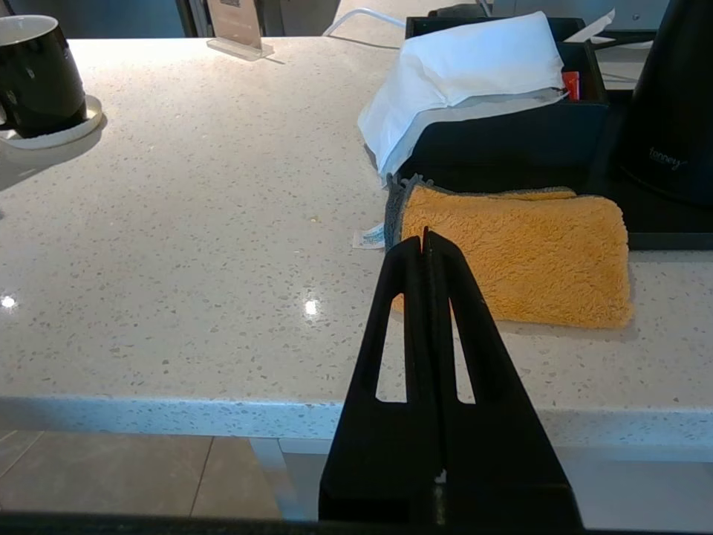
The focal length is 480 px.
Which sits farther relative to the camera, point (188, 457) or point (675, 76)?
point (188, 457)

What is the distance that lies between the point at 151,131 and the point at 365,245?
26.3cm

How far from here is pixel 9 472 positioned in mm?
1100

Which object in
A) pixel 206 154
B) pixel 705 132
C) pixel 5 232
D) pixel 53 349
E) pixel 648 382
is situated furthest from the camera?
pixel 206 154

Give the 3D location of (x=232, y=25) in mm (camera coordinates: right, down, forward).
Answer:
(-160, -313, 624)

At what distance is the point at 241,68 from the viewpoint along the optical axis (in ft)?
1.805

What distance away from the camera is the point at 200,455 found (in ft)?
3.588

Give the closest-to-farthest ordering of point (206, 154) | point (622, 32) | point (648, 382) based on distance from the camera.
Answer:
1. point (648, 382)
2. point (206, 154)
3. point (622, 32)

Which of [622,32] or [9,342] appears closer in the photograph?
[9,342]

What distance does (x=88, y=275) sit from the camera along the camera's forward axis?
321mm

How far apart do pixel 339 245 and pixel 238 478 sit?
905mm

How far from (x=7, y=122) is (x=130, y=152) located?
0.381 ft

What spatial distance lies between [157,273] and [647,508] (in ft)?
1.942

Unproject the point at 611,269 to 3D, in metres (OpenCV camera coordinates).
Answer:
(0.151, 0.001, 0.272)

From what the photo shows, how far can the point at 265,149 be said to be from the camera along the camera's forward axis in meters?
0.420

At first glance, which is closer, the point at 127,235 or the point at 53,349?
the point at 53,349

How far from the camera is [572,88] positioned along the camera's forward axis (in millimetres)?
369

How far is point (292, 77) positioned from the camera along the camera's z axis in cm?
52.4

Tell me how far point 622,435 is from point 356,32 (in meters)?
0.562

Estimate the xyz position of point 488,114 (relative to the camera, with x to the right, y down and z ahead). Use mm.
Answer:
(96, -111, 342)

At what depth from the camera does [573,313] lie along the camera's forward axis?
262 millimetres

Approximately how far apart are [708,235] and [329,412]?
0.887 ft

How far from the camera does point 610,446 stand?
0.248 meters
